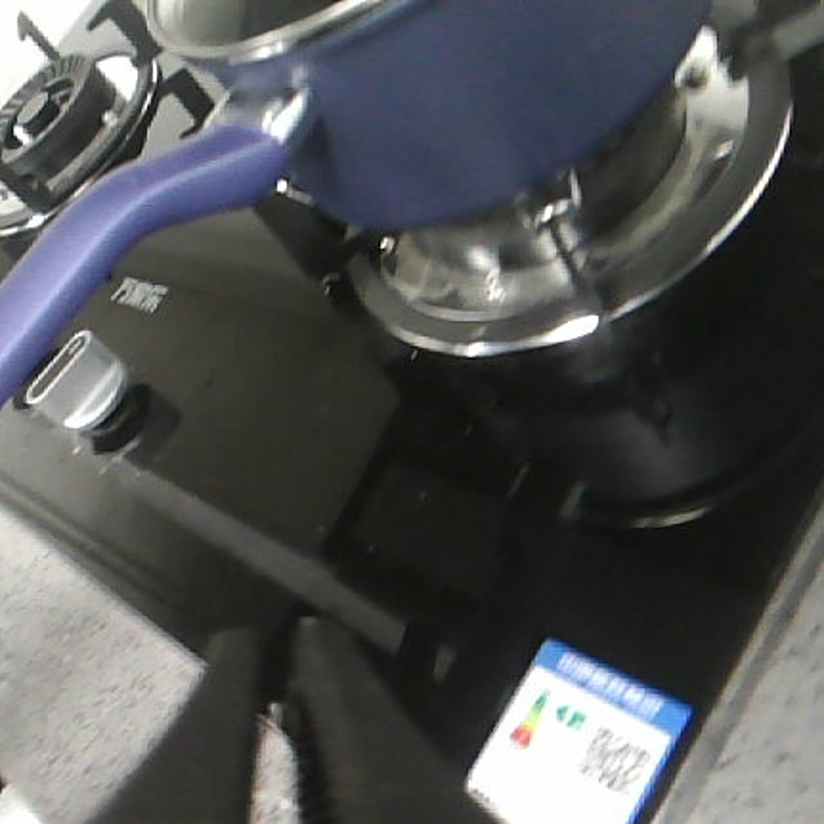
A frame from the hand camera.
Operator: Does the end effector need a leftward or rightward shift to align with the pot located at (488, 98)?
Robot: Right.
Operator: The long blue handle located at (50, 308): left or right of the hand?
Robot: Left.
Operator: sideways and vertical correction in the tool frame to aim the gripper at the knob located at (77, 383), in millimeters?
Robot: 96mm left / 63mm down.
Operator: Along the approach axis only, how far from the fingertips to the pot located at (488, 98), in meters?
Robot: About 0.184m.
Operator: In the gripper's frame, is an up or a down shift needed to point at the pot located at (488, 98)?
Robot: Up.
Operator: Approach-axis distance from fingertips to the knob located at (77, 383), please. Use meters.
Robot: About 0.337m.
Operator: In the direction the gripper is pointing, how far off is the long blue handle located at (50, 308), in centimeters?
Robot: About 15.9cm.
